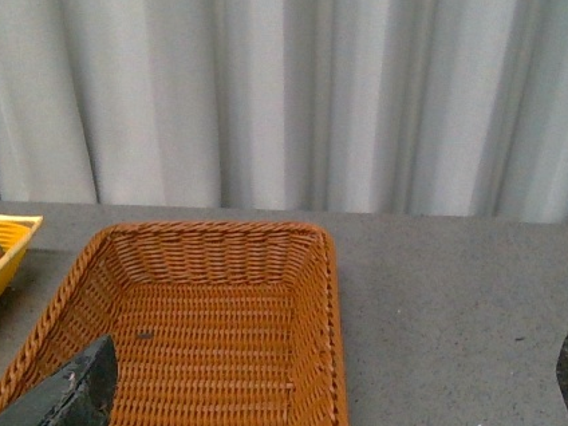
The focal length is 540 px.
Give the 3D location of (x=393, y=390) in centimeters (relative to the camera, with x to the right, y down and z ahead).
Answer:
(9.2, 14.9, 44.3)

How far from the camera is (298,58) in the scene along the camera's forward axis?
64.0cm

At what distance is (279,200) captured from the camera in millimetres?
729

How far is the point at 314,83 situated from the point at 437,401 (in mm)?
407

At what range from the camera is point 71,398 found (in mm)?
81

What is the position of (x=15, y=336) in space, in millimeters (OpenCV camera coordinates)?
(-256, 118, 502)

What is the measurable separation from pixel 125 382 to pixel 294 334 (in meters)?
0.152

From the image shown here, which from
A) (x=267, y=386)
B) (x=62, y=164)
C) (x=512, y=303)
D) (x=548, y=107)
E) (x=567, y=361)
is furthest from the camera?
(x=62, y=164)

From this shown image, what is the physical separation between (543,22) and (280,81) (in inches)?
12.32

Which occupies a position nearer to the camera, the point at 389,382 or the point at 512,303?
the point at 389,382

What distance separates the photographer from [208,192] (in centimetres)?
73.2

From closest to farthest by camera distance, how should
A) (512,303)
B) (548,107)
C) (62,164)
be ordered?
(512,303), (548,107), (62,164)

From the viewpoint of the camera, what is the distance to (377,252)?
2.088 feet

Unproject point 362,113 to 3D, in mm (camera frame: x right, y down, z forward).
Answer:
(97, -124, 667)

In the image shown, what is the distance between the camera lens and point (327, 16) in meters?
0.634

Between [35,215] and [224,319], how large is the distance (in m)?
0.361

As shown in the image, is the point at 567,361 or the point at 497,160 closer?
the point at 567,361

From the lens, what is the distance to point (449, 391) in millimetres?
442

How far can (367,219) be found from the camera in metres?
0.714

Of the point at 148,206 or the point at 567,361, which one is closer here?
the point at 567,361

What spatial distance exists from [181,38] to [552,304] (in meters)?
0.500

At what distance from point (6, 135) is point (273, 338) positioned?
46.8 cm

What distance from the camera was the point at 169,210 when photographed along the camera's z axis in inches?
28.68
